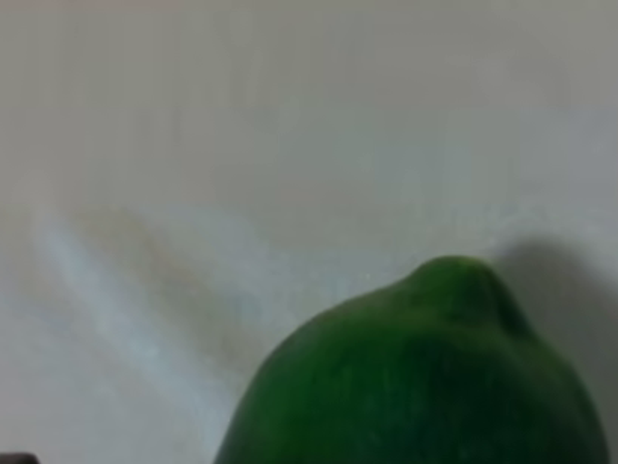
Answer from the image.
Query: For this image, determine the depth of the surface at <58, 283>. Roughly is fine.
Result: approximately 19 centimeters
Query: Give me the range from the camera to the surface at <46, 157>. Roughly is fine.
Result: approximately 19 centimeters
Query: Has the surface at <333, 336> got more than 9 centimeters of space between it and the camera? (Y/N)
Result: Y
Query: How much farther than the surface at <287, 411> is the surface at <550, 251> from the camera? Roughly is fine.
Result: approximately 4 centimeters
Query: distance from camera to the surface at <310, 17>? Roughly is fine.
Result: approximately 18 centimeters
